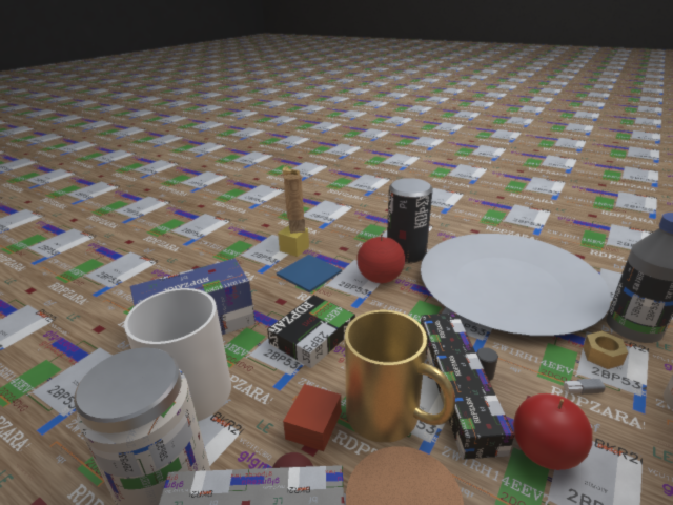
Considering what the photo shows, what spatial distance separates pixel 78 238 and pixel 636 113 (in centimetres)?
165.6

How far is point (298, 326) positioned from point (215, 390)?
0.421 feet

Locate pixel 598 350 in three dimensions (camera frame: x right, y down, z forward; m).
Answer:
(0.300, 0.113, 0.515)

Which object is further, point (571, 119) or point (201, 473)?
point (571, 119)

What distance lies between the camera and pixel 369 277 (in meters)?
0.651

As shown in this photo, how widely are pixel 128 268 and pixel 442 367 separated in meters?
0.518

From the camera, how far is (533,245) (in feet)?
2.396

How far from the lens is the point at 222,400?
481 millimetres

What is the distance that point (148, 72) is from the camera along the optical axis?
239.4 centimetres

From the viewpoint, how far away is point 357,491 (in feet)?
1.296

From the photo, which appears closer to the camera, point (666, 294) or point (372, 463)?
point (372, 463)

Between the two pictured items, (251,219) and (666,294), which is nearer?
(666,294)

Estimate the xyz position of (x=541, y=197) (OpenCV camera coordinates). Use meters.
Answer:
(0.422, -0.114, 0.927)

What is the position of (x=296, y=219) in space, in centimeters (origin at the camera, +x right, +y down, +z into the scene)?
(-6.5, -5.3, 72.2)

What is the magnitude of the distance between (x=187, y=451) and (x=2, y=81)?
2.634 metres

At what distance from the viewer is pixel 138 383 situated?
1.088 feet

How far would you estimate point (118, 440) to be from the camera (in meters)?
0.312

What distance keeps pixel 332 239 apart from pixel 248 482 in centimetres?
50.5

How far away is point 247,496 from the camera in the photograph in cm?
32.1

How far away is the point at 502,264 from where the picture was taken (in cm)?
70.4

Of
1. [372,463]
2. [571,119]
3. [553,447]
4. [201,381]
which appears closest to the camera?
[553,447]

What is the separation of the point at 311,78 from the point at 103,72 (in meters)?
1.183

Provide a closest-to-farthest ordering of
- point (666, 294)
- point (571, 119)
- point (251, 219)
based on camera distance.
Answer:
point (666, 294)
point (251, 219)
point (571, 119)
